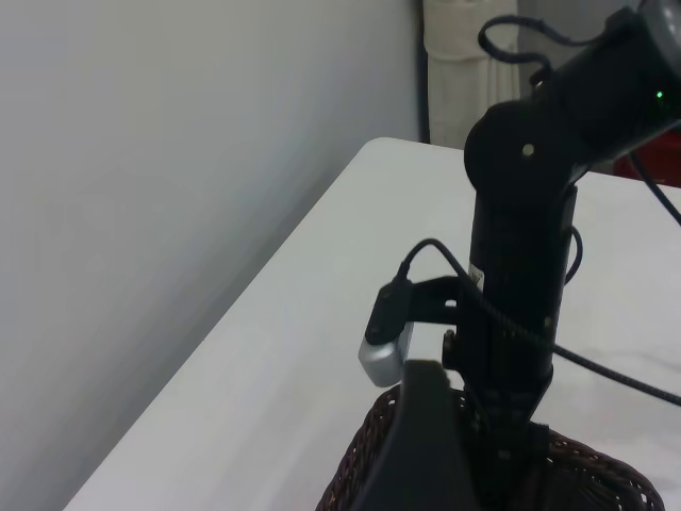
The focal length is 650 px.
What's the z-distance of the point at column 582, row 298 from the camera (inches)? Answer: About 27.9 inches from the camera.
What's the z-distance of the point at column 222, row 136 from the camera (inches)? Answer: About 33.0 inches from the camera.
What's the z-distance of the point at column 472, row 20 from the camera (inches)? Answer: About 46.6 inches from the camera.
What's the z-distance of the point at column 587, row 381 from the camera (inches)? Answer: About 25.2 inches from the camera.
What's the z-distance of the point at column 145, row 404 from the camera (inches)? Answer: About 32.5 inches from the camera.
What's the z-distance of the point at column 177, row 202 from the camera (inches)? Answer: About 31.2 inches from the camera.
